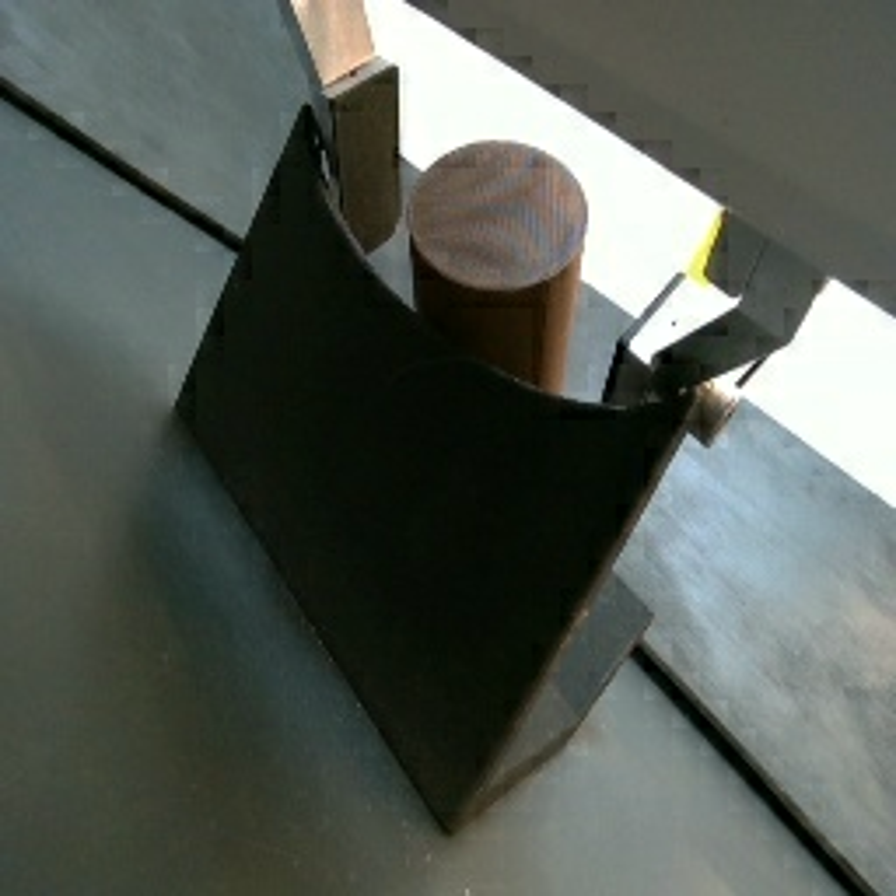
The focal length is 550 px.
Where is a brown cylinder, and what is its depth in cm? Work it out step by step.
Location: (495, 229)
Edges: (412, 246), (578, 274)
Span in the image = √((578 - 412)² + (274 - 246)²) = 168 px
Real span ≈ 3.6 cm
Distance = focal length × real span / span in the image = 550 × 3.6 / 168 = 11.8 cm
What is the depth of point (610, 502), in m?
0.096
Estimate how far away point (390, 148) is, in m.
0.149
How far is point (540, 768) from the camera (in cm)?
14.2
